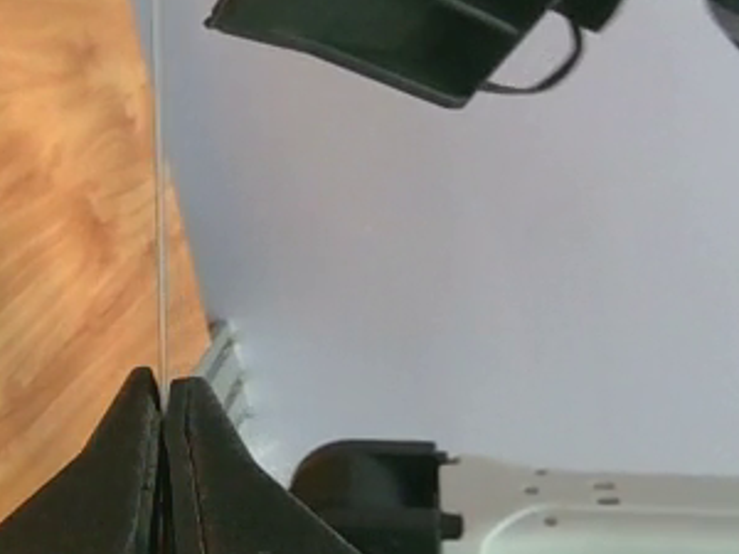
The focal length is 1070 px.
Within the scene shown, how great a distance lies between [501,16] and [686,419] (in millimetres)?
580

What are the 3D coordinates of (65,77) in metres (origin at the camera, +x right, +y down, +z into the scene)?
(-0.155, -0.102, 0.525)

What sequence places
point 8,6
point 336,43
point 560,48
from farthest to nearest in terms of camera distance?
point 560,48
point 8,6
point 336,43

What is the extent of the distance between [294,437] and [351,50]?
0.587 metres

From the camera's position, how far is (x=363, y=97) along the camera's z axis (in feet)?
2.419

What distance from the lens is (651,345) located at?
2.544 ft

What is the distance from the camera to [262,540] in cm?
8.9

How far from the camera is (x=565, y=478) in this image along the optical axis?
1.556 feet

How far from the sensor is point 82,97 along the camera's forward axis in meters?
0.543

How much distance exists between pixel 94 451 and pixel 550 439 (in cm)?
70.9

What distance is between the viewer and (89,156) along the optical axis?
1.768 ft

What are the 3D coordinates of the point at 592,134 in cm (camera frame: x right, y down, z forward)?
(14.3, -9.5, 74.0)

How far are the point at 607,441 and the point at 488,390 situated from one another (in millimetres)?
90

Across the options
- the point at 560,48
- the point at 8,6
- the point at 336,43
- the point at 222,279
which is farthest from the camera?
the point at 222,279

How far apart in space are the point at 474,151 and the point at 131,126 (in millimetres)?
244

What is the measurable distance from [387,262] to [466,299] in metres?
0.061

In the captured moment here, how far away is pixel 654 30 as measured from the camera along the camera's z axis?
720 mm

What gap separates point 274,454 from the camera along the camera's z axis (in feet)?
2.657

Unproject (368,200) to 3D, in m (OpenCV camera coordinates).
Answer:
(-0.004, -0.053, 0.757)

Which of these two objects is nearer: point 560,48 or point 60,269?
point 60,269

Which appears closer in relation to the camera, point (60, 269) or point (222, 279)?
point (60, 269)

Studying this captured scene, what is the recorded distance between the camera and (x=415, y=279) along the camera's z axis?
0.771m
